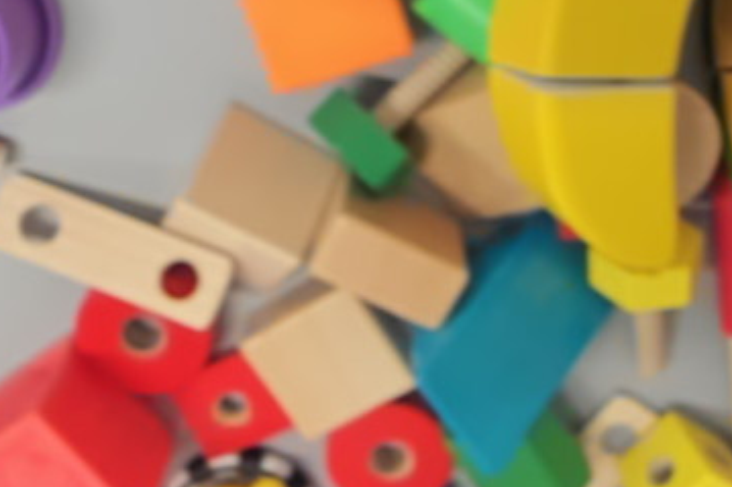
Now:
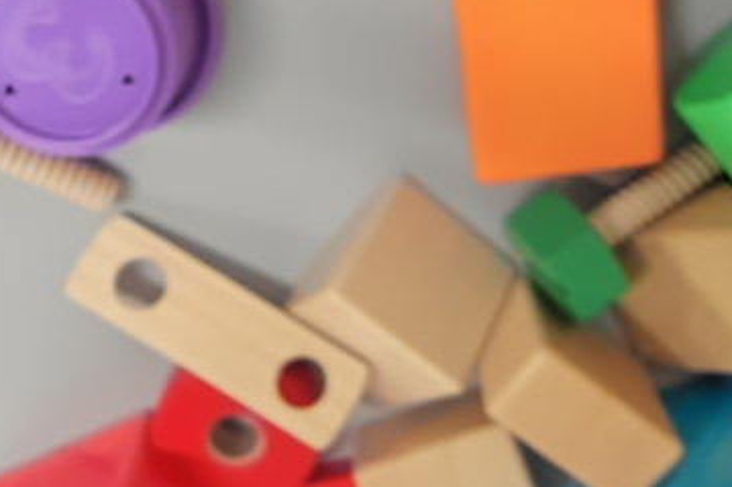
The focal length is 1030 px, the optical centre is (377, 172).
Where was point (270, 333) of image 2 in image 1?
[147, 245]
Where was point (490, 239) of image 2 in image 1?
[314, 142]
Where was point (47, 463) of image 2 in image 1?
[6, 382]
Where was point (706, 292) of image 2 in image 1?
[476, 150]
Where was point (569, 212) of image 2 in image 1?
[349, 105]
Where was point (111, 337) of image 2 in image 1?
[33, 273]
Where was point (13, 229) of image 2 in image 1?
out of view
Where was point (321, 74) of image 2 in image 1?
[145, 32]
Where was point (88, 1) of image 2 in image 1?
out of view
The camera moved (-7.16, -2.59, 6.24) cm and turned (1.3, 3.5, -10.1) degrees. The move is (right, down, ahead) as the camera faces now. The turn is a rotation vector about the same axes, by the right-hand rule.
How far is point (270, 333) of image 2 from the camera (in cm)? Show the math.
Match in image 1: (147, 245)
Lens distortion: small
With the camera's turn undone = (147, 245) rotated by (-1.3, -3.5, 10.1) degrees = (68, 222)
Disparity in x = 68 - 270 = -202 px
Pixels from centre = 68 - 377 = -309 px
Depth = (focal length * move right - pixels from centre * move ahead) / disparity = (1030 * (-7.16) - (-309) * 6.24) / (-202) = (-7374.8 - (-1928.16)) / (-202) = -5446.64 / (-202) = 27.0 cm
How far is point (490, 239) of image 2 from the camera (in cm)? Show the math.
Match in image 1: (314, 142)
Lens distortion: small
With the camera's turn undone = (314, 142) rotated by (-1.3, -3.5, 10.1) degrees = (255, 149)
Disparity in x = 255 - 490 = -235 px
Pixels from centre = 255 - 377 = -122 px
Depth = (focal length * move right - pixels from centre * move ahead) / disparity = (1030 * (-7.16) - (-122) * 6.24) / (-235) = (-7374.8 - (-761.28)) / (-235) = -6613.52 / (-235) = 28.1 cm
